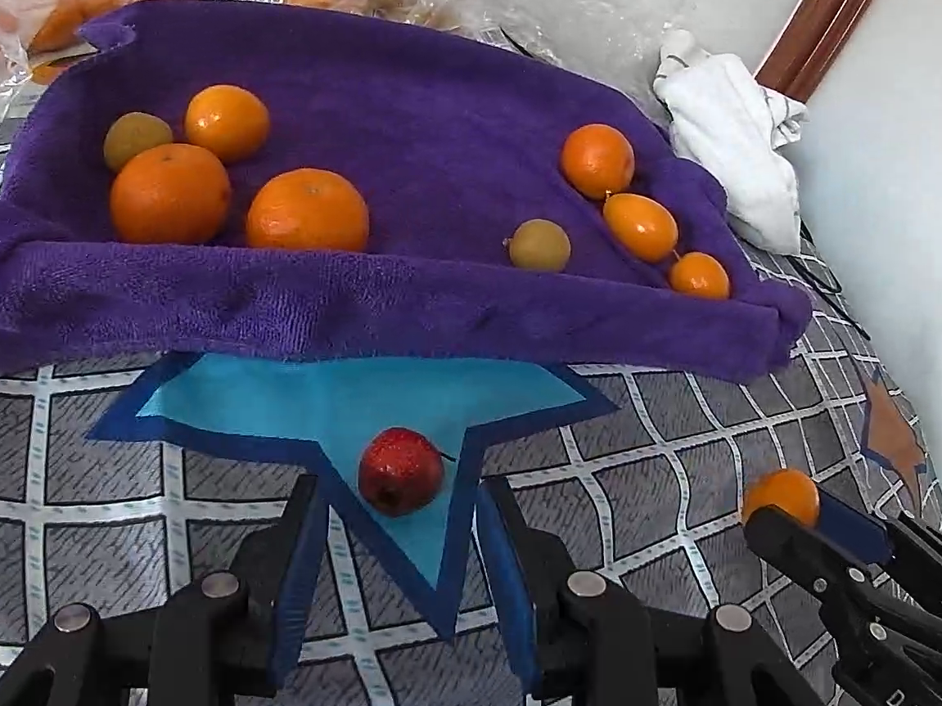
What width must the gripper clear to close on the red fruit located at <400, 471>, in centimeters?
around 2.2cm

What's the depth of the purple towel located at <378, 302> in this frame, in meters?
around 0.141m

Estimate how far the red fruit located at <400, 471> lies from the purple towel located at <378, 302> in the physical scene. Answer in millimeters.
around 48mm

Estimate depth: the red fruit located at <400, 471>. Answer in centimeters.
around 12.7cm

